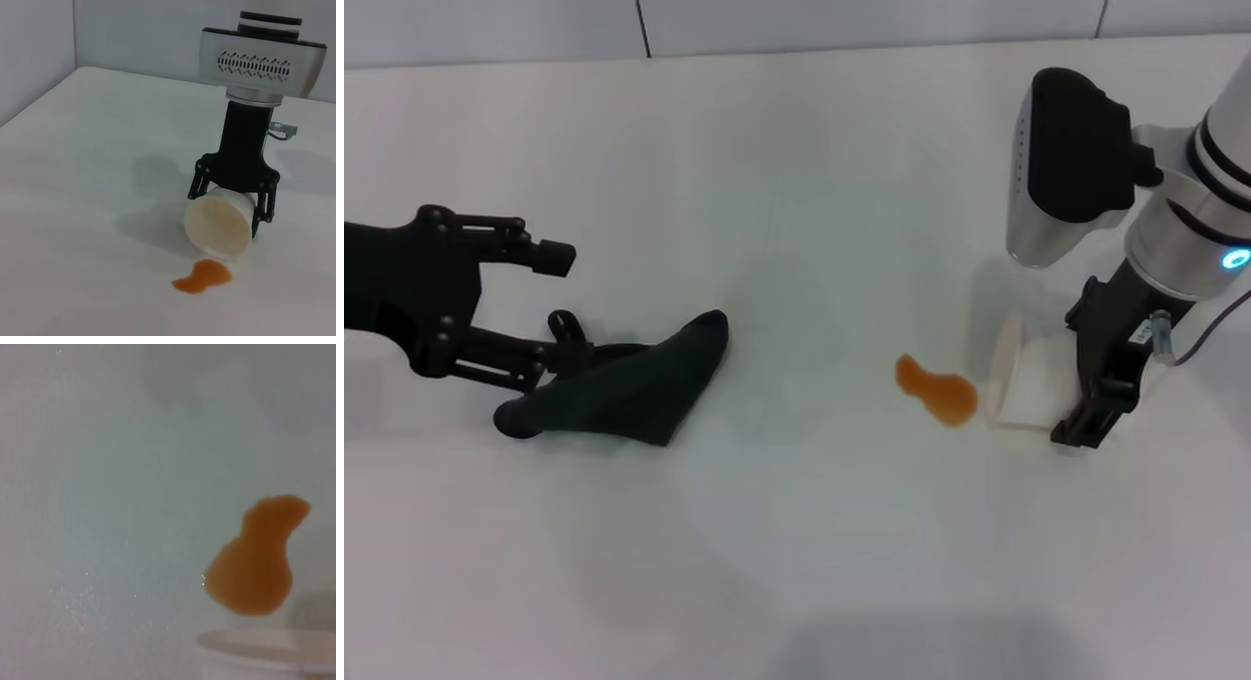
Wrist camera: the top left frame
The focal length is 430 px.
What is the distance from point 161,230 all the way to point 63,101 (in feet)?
1.21

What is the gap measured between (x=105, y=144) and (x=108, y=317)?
314 millimetres

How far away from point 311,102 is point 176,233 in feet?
1.68

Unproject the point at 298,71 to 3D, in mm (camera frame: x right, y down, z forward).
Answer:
(108, -80, 364)

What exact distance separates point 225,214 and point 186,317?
0.353ft

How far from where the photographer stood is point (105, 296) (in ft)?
1.28

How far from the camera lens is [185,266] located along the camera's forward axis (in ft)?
1.43

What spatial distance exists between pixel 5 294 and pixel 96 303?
0.267 feet

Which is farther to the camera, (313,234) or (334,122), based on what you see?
(334,122)

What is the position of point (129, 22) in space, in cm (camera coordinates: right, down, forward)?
(-7.4, -28.1, 82.7)

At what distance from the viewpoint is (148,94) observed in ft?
2.67

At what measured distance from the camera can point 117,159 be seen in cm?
60.0

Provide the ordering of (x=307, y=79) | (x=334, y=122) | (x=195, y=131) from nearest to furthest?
1. (x=307, y=79)
2. (x=195, y=131)
3. (x=334, y=122)

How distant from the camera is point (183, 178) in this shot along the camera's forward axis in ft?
1.89

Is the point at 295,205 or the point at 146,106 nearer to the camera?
the point at 295,205

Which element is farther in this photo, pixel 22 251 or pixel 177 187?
pixel 177 187

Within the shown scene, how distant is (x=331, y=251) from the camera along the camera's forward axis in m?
0.49

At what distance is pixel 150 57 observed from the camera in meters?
0.86

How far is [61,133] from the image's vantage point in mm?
646

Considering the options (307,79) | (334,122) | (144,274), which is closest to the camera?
(307,79)

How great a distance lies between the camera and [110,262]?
1.407 ft

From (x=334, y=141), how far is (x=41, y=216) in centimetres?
49.8

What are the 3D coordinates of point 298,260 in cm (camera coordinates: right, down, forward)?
(13.9, 9.9, 46.7)
